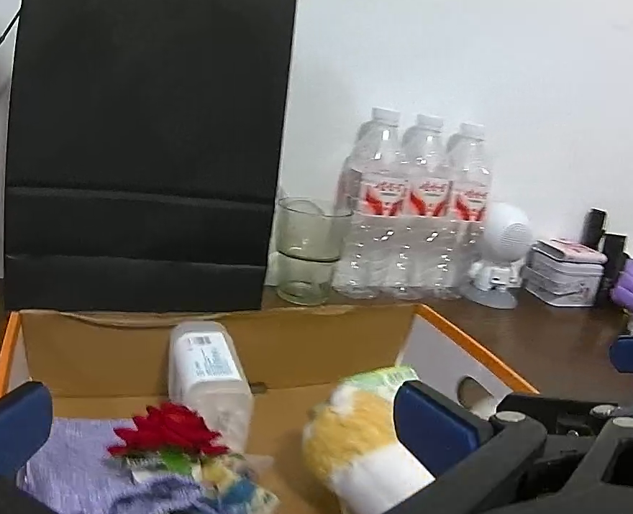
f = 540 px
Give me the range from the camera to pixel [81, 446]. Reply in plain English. Roughly 29.3 cm from the viewpoint.
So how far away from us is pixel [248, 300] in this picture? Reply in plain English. Pixel [248, 300] sits about 52.3 cm away.
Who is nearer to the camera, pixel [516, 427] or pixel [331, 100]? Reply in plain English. I'd say pixel [516, 427].
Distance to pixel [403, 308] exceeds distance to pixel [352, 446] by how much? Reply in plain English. Roughly 17.8 cm.
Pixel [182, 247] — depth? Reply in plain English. 48.7 cm, roughly.
